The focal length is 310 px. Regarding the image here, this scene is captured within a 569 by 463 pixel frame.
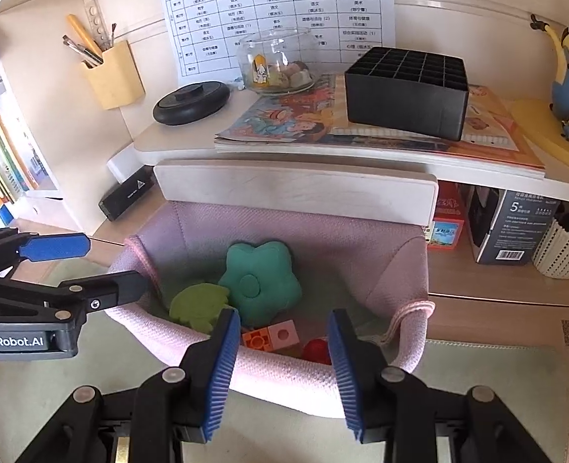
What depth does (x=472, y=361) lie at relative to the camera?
0.731 feet

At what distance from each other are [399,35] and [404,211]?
214 mm

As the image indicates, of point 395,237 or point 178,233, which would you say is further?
point 178,233

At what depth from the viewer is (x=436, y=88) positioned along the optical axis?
0.170 metres

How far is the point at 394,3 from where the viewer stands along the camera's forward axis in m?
0.242

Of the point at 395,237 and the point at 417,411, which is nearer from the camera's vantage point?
the point at 417,411

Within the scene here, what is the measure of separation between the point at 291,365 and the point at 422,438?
0.365ft

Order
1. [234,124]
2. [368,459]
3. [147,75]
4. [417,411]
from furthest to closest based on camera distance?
[147,75], [234,124], [368,459], [417,411]

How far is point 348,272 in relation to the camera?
26.2 centimetres

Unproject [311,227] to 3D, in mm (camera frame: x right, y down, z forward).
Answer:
(22, -3, 251)

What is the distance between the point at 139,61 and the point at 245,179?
12.01 inches

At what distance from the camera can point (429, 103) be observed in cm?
18.0

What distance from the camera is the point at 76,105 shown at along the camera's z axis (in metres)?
0.354

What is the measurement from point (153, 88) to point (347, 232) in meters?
0.360

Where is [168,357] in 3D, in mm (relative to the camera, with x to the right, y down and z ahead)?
(-87, 93, 203)

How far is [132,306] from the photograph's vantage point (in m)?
0.199

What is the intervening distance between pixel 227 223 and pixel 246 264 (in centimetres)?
4.2

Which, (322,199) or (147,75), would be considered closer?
(322,199)

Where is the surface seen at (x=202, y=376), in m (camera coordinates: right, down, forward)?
(-0.023, 0.039, 0.074)

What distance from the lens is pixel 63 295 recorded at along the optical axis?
0.133m

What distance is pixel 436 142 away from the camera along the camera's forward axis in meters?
0.197

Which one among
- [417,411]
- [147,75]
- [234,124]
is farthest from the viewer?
[147,75]

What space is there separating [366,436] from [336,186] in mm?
176
